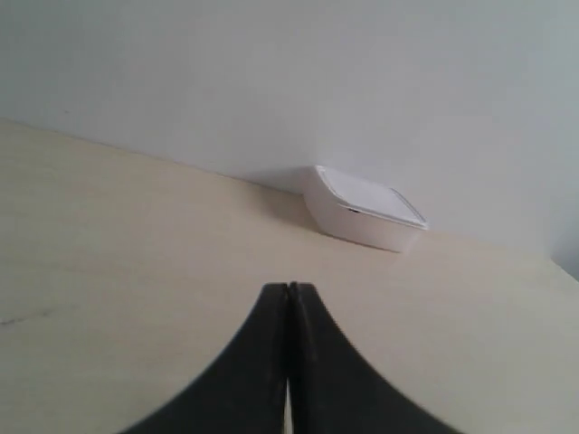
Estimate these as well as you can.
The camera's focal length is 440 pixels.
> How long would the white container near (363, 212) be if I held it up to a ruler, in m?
0.20 meters.
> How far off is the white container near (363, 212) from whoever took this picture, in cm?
I'd estimate 66 centimeters.
